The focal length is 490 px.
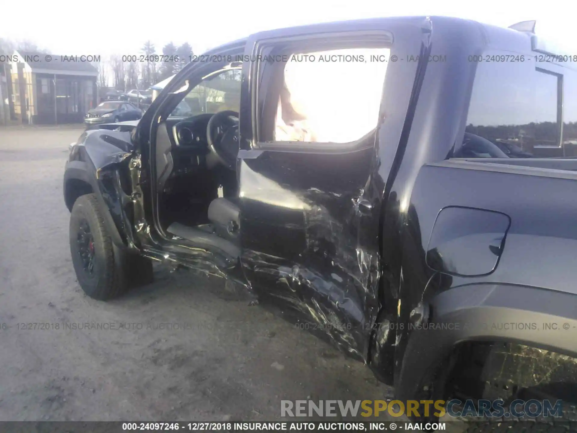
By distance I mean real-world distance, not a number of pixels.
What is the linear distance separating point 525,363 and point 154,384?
212 cm

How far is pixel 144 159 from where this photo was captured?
11.7ft

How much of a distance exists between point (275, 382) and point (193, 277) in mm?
1825

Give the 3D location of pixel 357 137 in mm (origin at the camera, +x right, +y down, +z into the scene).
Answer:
(334, -385, 2381)

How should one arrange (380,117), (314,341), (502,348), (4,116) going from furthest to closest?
(4,116)
(314,341)
(380,117)
(502,348)

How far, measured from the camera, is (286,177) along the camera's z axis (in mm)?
2488

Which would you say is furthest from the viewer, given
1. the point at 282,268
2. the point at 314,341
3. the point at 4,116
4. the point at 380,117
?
the point at 4,116

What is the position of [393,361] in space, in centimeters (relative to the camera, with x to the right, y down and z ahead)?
(44, 60, 204)

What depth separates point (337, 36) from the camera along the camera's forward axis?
91.1 inches

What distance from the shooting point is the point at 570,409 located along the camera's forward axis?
5.24ft

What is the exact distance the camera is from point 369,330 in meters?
2.11

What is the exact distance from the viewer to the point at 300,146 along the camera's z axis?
2.49 m

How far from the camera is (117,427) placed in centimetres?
258

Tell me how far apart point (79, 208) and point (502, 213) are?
335 centimetres

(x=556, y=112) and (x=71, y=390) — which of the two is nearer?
(x=556, y=112)

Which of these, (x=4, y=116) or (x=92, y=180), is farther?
(x=4, y=116)

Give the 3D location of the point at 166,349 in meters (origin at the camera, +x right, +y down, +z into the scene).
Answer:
(-0.83, 0.91, 3.33)

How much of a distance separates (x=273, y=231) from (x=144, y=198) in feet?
4.54

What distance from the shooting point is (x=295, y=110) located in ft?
8.98

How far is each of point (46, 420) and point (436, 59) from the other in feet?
8.59

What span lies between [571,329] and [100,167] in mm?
3182

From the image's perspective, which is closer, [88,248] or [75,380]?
[75,380]

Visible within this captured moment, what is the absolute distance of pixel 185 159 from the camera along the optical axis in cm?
376
